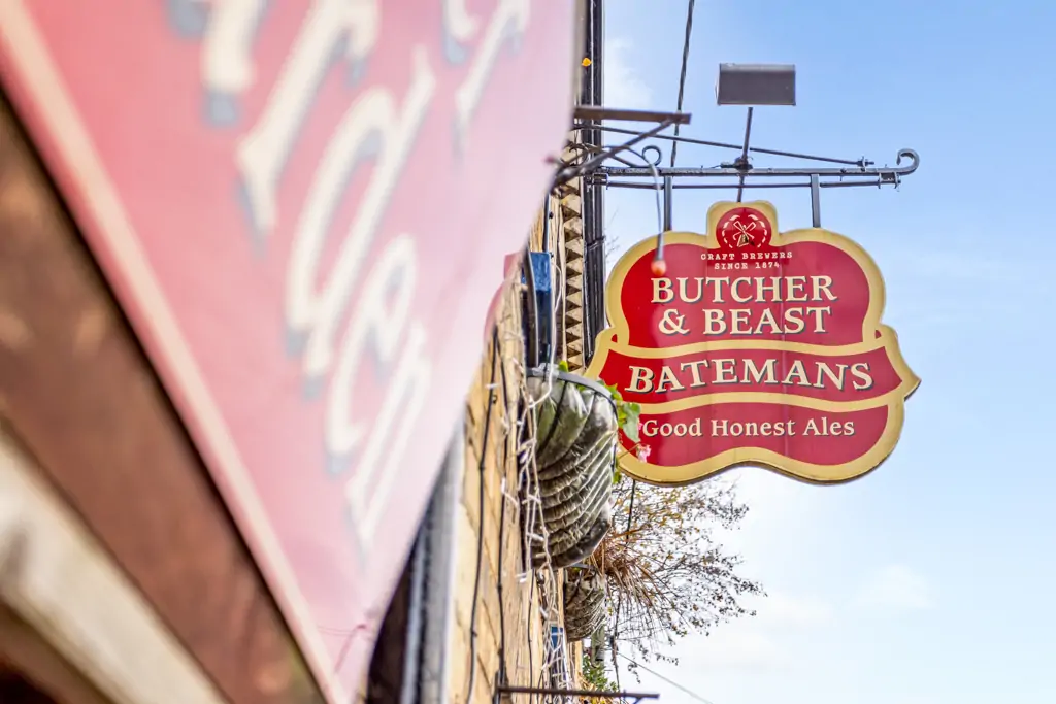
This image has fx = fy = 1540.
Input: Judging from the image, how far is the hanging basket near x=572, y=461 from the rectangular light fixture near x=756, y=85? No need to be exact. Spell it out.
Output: One hundred seventy-eight centimetres.
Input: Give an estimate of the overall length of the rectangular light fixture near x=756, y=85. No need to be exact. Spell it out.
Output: Twenty-five centimetres.
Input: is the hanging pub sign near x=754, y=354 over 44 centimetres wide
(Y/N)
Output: Y.
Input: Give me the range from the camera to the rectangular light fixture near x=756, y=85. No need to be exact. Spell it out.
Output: Four hundred ninety-two centimetres.
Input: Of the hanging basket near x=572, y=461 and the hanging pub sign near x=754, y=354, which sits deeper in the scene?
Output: The hanging pub sign.
